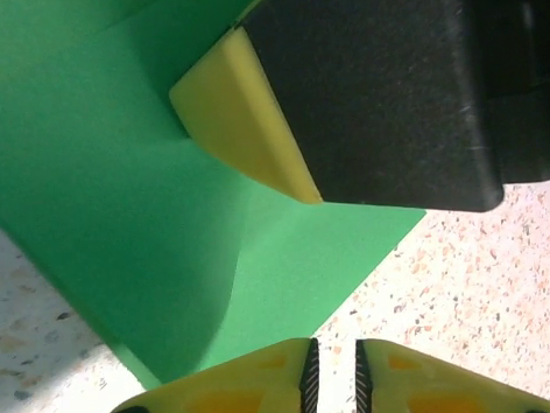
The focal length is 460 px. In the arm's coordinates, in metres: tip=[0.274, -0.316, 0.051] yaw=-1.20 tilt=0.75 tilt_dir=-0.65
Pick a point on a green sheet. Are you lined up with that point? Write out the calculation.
Green sheet: pixel (192, 265)
Going straight down, the gripper lands at: (248, 307)
Error right in the picture: about -0.015 m
Error up in the picture: about 0.014 m
Picture right, in the arm's axes = (cos(yaw), sin(yaw)) = (cos(-1.20), sin(-1.20)) = (0.362, -0.932)
Picture up, in the arm's axes = (-sin(yaw), cos(yaw)) = (0.932, 0.362)
Move = error right * picture right + error up * picture up = -0.015 * (0.362, -0.932) + 0.014 * (0.932, 0.362) = (0.008, 0.019) m
Goal = tip + move = (0.274, -0.316) + (0.008, 0.019) = (0.282, -0.297) m
Distance to move = sqrt(0.008^2 + 0.019^2) = 0.021 m
Lined up (within 0.02 m)? 0.021 >= 0.02, so no
